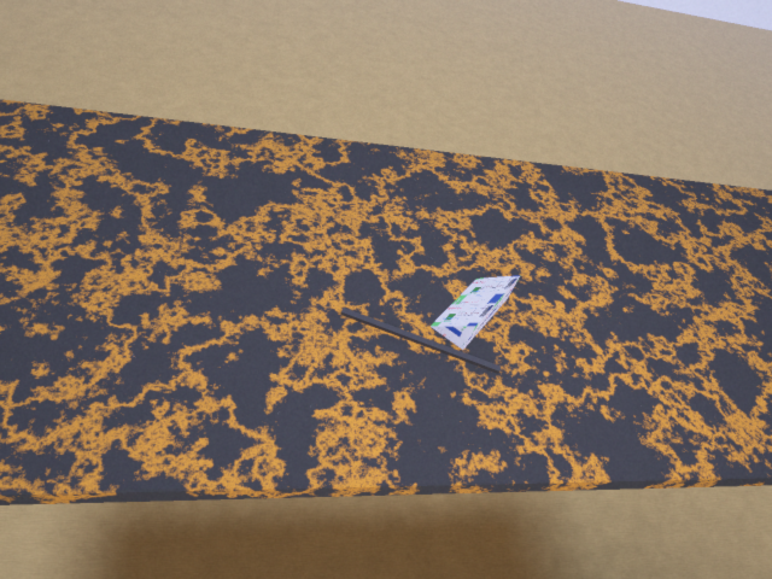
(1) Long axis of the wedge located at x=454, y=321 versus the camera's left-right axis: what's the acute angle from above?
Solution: 53 degrees
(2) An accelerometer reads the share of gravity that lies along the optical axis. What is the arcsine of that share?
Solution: 47 degrees
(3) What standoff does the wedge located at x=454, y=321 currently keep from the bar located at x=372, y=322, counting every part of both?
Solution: 0.01 m
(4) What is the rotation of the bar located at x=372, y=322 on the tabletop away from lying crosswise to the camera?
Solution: 17 degrees
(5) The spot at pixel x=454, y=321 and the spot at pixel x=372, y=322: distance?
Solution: 0.11 m
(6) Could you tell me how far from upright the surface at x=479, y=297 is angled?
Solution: 47 degrees
